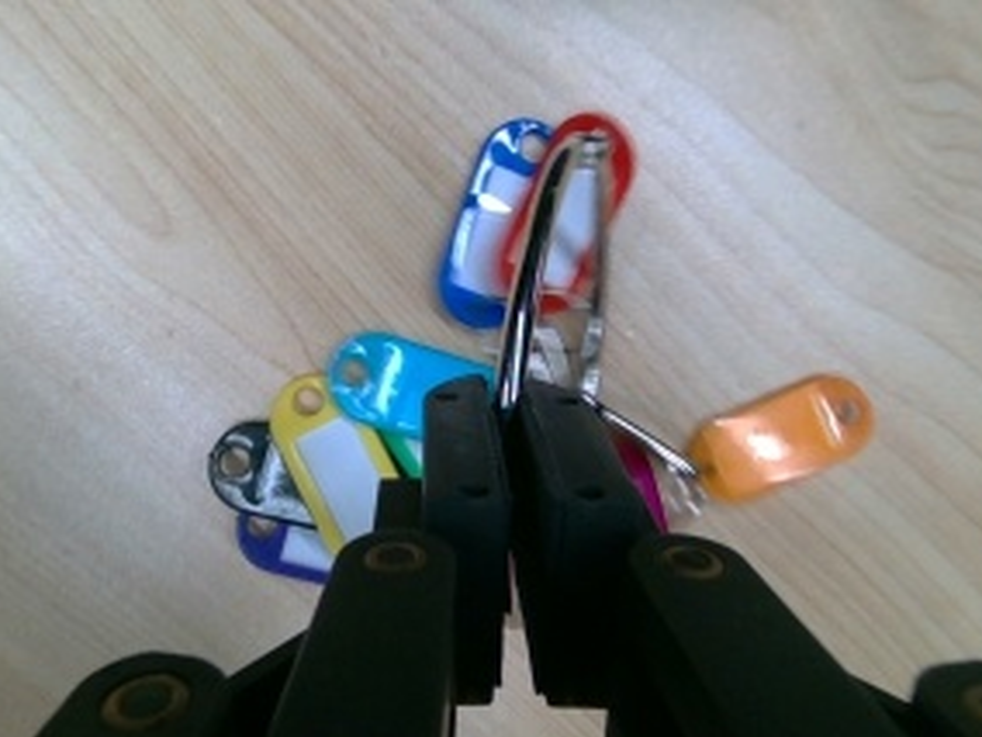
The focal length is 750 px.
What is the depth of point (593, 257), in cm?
17.2
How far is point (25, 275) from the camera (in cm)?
16.4
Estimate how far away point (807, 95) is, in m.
0.17
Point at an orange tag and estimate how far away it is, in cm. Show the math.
Pixel: (797, 430)
Edge pixels: (701, 472), (866, 402)
Apparent size = sqrt((866 - 701)^2 + (472 - 402)^2) = 179 px
True size ≈ 4.7 cm
Depth = focal length * true size / apparent size = 750 * 4.7 / 179 = 19.7 cm
